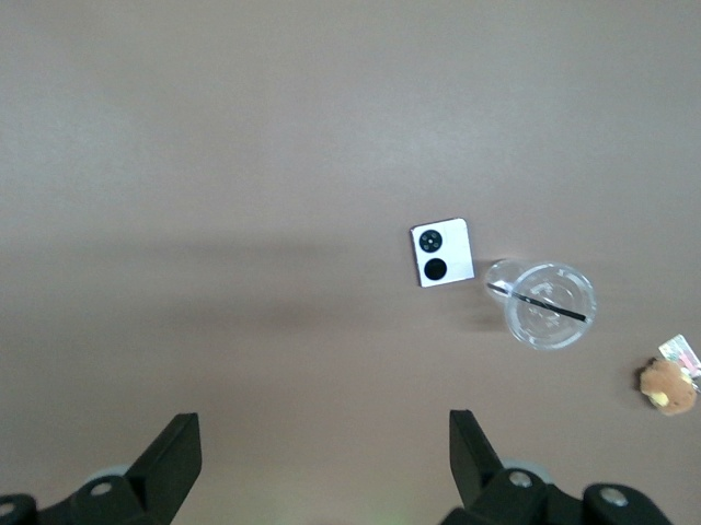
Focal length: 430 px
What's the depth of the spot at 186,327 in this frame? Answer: Around 61.4 cm.
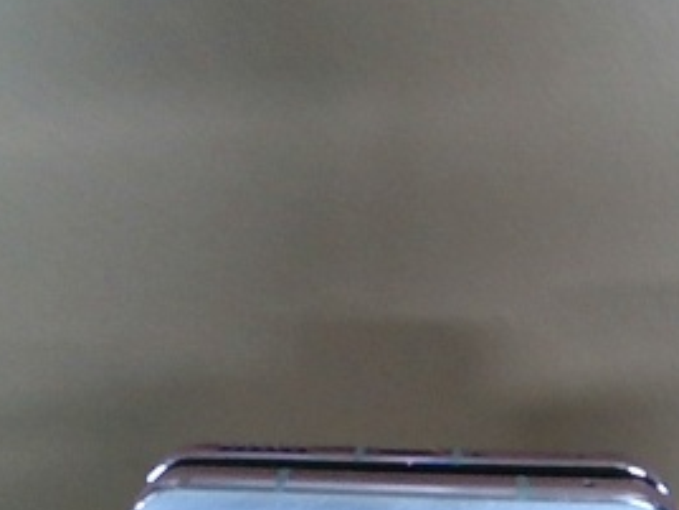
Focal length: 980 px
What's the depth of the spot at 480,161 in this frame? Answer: Around 19.9 cm.
